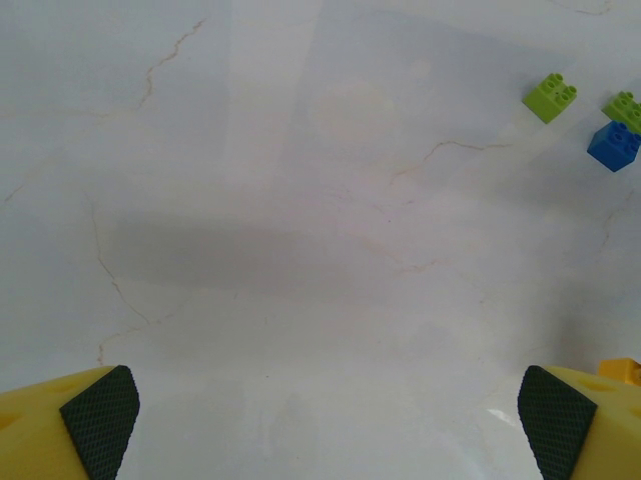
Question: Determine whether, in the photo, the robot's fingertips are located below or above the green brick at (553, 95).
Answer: Below.

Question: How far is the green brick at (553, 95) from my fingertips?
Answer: 35.8 centimetres.

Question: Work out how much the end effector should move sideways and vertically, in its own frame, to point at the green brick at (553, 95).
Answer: Right: 20.0 centimetres, then up: 3.8 centimetres.

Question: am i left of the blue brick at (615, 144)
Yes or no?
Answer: Yes.

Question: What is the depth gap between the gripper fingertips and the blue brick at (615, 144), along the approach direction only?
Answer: 27.2 centimetres.

